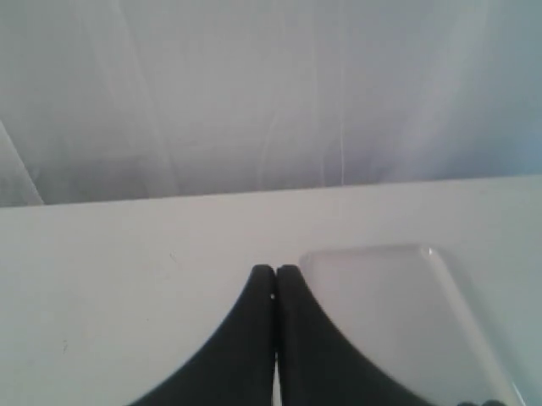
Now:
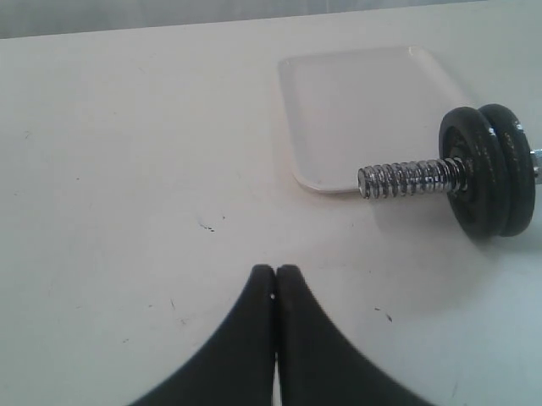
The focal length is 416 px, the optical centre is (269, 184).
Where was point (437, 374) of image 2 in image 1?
out of view
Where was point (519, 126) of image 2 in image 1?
out of view
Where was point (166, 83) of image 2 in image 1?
[192, 276]
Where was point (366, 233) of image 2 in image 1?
out of view
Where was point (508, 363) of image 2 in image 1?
out of view
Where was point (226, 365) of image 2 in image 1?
on the gripper
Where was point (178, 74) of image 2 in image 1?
[203, 263]
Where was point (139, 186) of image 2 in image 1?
out of view
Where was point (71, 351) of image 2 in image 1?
out of view
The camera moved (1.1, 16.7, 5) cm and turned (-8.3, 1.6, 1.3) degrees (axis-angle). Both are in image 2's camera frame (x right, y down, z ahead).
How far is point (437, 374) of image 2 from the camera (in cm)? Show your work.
Same point in image 1: out of view, so can't triangulate
Depth by eye: about 23.7 cm
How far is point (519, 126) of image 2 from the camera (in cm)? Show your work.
Same point in image 1: out of view, so can't triangulate
Depth by eye: about 27.2 cm
